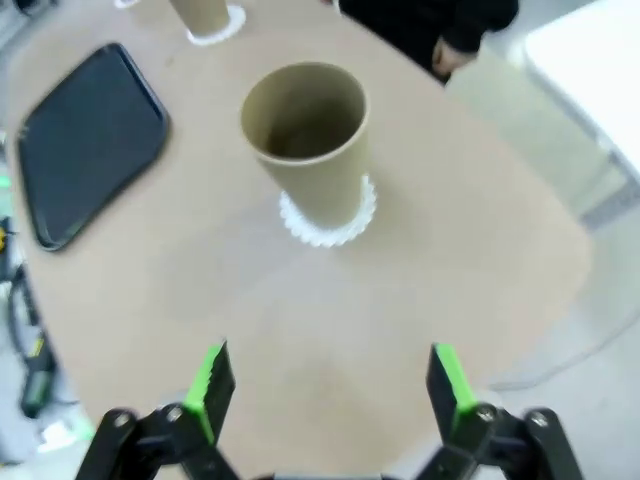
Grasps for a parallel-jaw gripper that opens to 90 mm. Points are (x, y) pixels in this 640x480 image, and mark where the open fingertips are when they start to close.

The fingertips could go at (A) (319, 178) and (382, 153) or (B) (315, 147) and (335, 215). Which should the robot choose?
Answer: B

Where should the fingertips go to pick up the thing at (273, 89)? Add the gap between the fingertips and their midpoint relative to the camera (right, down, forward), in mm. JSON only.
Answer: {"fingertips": [[247, 167], [376, 147]], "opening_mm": 90, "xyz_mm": [-7, -65, 242]}

